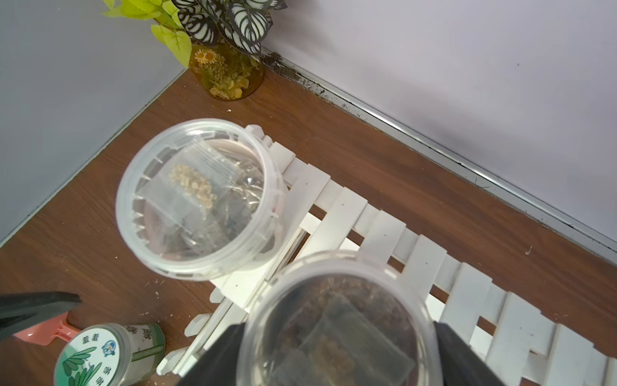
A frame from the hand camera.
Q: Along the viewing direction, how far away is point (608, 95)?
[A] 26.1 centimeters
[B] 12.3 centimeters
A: A
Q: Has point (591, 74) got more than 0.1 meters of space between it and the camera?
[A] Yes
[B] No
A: A
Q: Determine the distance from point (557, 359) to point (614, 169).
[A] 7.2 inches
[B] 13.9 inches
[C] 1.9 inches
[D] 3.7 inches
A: B
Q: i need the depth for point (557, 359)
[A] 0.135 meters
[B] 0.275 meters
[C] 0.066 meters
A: A
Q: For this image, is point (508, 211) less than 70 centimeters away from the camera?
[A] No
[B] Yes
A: B
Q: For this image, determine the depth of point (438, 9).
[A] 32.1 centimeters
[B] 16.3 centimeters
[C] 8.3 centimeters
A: A
